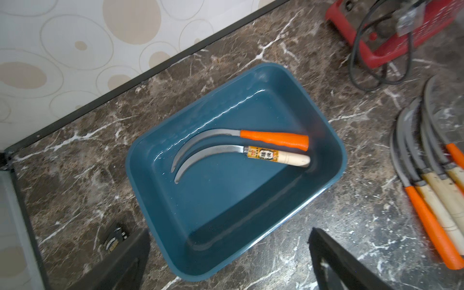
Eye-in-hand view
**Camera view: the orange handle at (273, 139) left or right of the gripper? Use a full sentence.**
With the gripper as reference, the orange handle at (273, 139) sits to the right.

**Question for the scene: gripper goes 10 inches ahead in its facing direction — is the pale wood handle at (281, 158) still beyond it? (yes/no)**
No.

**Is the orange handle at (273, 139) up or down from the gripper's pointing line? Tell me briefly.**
You'd move down.

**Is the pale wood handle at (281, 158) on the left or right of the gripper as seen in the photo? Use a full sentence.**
From the hand's current position, the pale wood handle at (281, 158) is to the right.

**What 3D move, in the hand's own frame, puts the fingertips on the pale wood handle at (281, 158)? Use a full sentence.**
Move the gripper 4.1 inches right, 3.3 inches down and 8.6 inches forward.

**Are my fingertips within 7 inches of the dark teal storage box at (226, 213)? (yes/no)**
No.

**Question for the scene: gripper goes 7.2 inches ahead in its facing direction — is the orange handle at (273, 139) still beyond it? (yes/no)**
Yes.

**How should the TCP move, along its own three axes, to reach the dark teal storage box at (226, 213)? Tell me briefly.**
Shift 0.3 inches left, 7.0 inches down and 6.8 inches forward.

